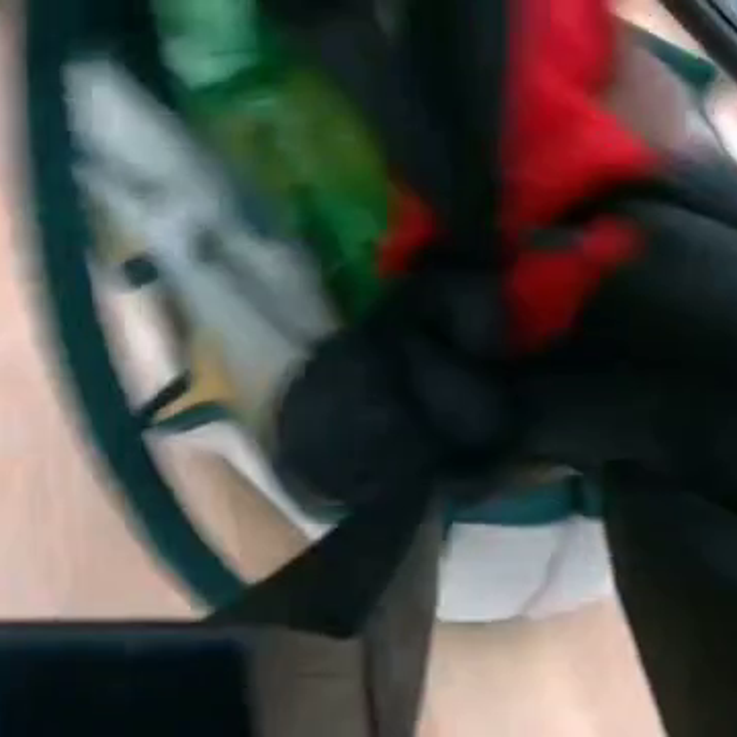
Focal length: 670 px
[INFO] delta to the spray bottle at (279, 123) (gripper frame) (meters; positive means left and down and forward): (0.047, -0.056, 0.048)
